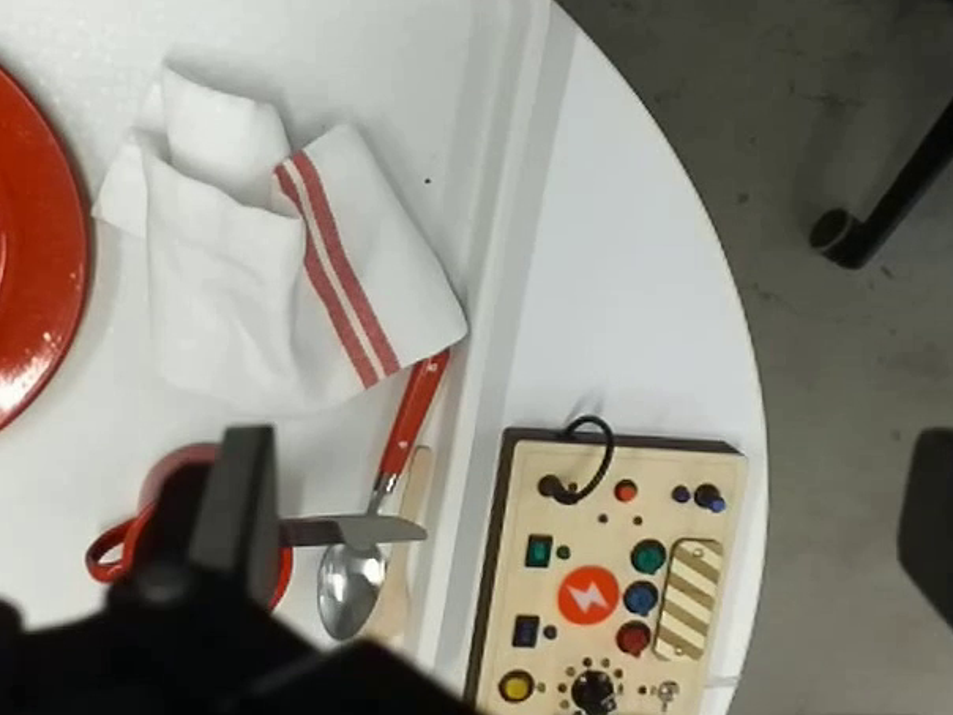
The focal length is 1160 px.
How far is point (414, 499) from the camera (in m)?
0.700
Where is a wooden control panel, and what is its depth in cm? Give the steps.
Pixel: (601, 531)
Endpoints: (487, 561), (722, 600)
Size in pixels = √((722 - 487)² + (600 - 561)²) = 238 px
Actual size ≈ 15.0 cm
Depth = focal length · actual size / size in pixels = 1160 · 15.0 / 238 = 73.1 cm
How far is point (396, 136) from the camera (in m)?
0.653
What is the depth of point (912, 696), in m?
1.631
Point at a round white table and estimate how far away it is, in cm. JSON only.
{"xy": [641, 286], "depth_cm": 68.8}
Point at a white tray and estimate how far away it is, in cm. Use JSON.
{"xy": [366, 3], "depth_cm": 63.4}
